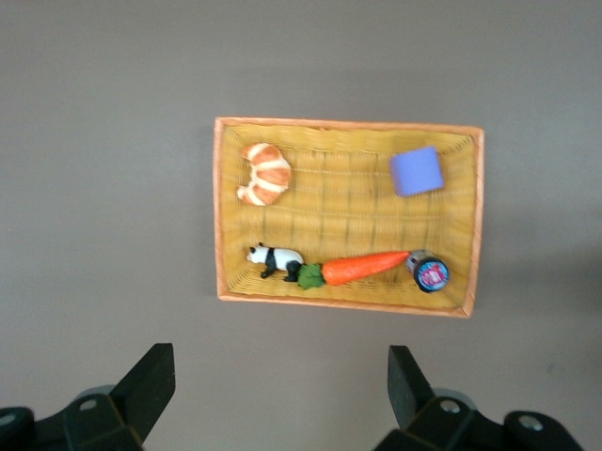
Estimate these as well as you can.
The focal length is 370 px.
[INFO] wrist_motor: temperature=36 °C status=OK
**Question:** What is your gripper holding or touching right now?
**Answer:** Nothing.

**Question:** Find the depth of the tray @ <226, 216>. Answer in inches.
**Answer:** The tray @ <226, 216> is at a depth of 22.8 inches.

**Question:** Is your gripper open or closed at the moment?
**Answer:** It's open.

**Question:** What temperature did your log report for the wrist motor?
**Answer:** 36 °C.

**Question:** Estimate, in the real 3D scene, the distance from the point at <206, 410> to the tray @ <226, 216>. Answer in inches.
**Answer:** Measured in 3D, the distance from the point at <206, 410> to the tray @ <226, 216> is 14.7 inches.

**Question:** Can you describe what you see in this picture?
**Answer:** A yellow woven basket with an orange-brown rim sits on a plain grey surface, holding a croissant, a blue-purple block, a panda figurine, a carrot and a small container with a dark, colourful lid, with two black gripper fingers at the bottom of the view.

